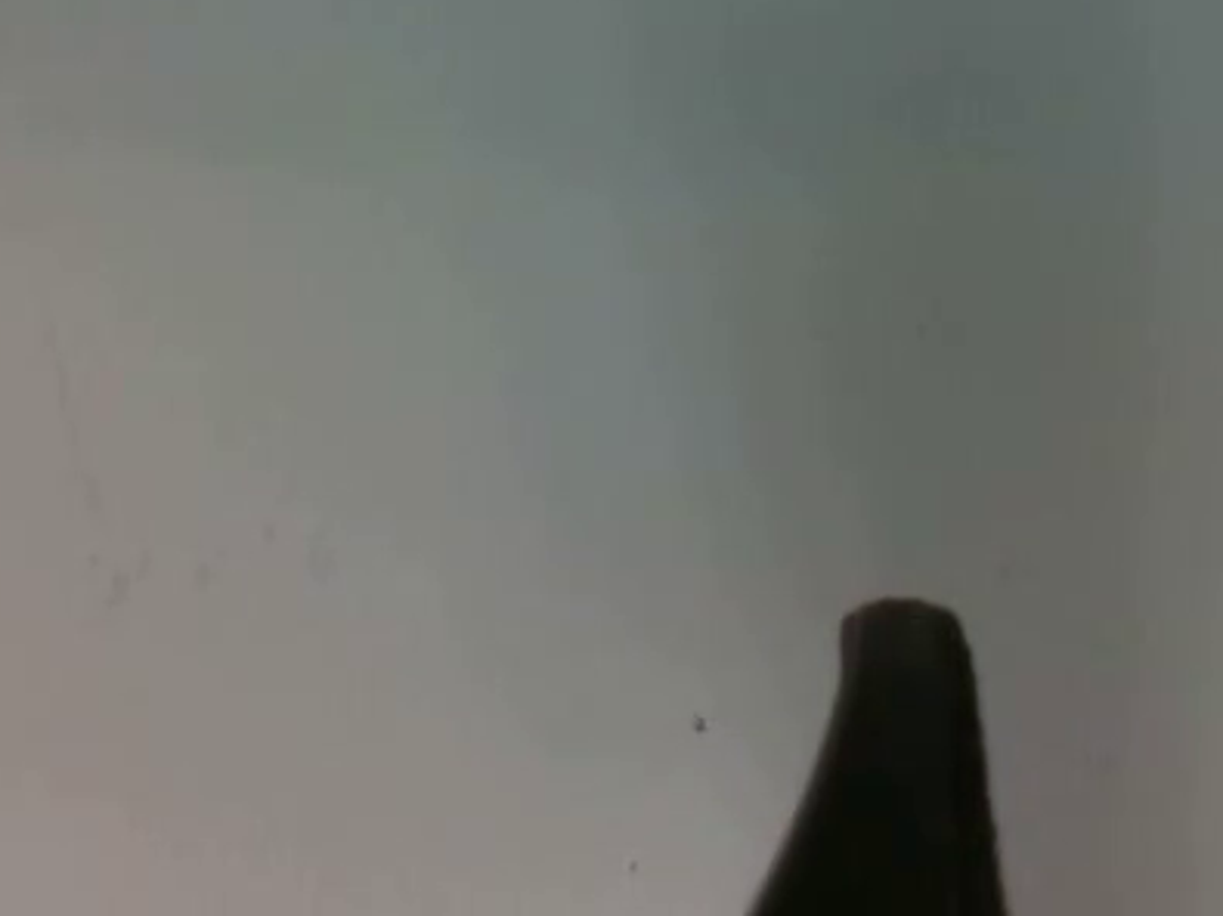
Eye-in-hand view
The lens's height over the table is 356 millimeters.
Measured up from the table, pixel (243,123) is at 0 millimeters.
